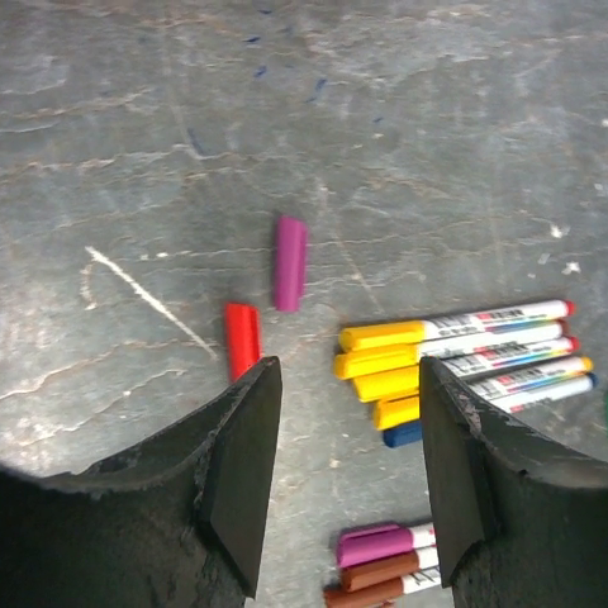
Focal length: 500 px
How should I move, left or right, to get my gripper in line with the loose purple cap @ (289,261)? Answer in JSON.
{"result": "left"}
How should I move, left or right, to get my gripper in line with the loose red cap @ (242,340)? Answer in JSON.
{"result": "left"}
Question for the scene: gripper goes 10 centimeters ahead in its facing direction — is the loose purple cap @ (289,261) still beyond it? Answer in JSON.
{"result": false}
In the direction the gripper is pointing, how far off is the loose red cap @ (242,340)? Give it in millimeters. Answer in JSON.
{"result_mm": 43}
